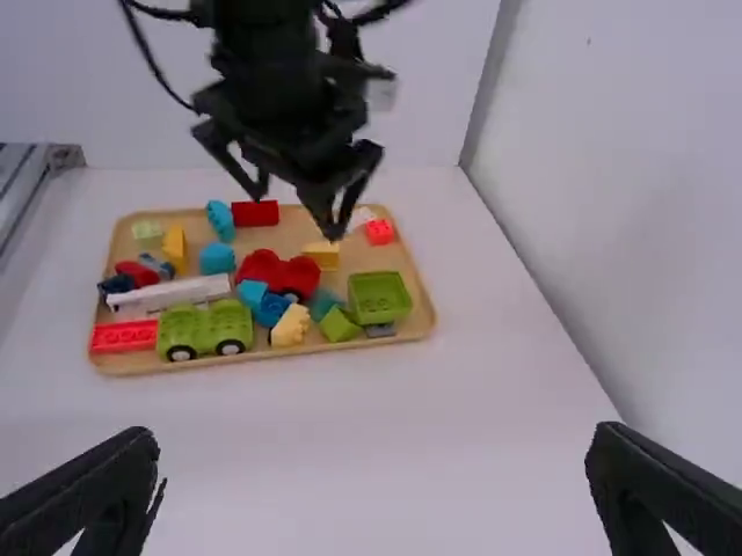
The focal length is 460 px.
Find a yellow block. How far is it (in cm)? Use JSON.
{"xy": [289, 328], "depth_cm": 48.6}
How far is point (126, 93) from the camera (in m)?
0.639
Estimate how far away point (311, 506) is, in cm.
38.6
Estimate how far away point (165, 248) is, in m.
0.543
